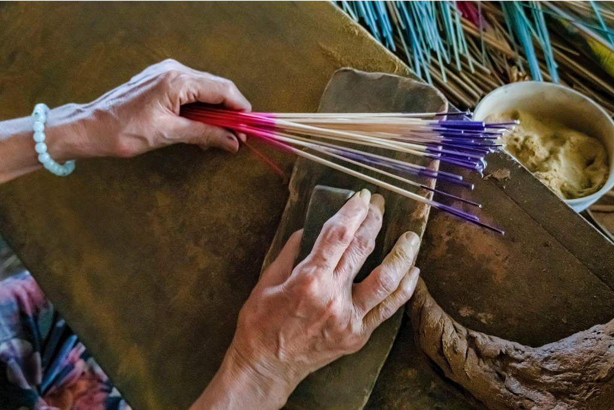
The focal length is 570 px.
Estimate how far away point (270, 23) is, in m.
0.620
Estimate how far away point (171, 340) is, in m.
0.569
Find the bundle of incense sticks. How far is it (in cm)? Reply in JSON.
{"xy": [378, 135], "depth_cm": 49.6}
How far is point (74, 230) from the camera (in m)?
0.620
